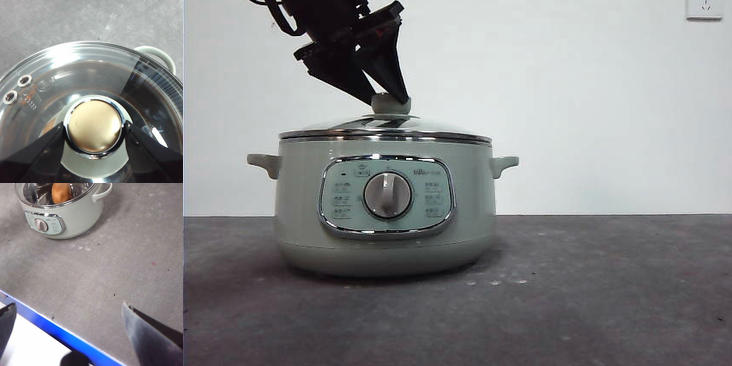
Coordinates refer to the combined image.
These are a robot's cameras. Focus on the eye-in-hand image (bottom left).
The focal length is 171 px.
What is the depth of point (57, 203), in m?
0.51
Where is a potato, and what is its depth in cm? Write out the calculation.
Location: (61, 192)
Opposite edges: (51, 193), (71, 193)
Size in the image = 71 - 51 = 20 px
Real size ≈ 5.7 cm
Depth = focal length × real size / size in the image = 171 × 5.7 / 20 = 48.7 cm
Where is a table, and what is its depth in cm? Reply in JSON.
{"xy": [130, 259], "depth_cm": 46.1}
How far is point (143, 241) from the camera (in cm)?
48.1
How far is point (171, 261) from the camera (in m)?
0.44
